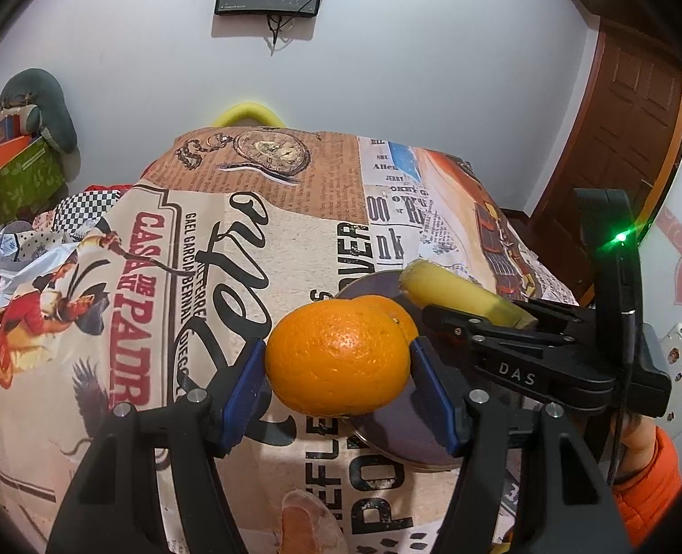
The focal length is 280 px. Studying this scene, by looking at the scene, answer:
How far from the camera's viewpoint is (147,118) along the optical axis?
81.1 cm

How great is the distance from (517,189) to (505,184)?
6.85 inches

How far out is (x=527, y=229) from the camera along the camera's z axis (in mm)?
1828

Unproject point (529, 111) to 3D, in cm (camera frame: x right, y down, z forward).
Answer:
(121.9, -105.8, 122.2)

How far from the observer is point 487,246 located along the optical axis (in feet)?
1.221

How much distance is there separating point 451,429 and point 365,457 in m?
0.125

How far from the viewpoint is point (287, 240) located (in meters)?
0.298

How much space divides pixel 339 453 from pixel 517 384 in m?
0.122

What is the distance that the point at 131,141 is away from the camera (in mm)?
846

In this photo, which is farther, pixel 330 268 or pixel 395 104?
pixel 395 104

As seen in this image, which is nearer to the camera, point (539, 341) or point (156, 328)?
point (539, 341)

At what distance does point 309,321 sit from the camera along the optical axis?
10.3 cm

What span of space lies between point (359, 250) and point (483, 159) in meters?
1.599

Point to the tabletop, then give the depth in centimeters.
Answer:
(249, 260), 25.8 centimeters

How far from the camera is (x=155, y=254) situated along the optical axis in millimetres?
236

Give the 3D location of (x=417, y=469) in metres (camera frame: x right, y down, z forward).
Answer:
(0.055, 0.139, 0.158)

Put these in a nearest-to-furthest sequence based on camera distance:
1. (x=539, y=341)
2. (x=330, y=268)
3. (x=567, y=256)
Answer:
(x=539, y=341) < (x=330, y=268) < (x=567, y=256)

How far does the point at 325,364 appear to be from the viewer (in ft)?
0.306
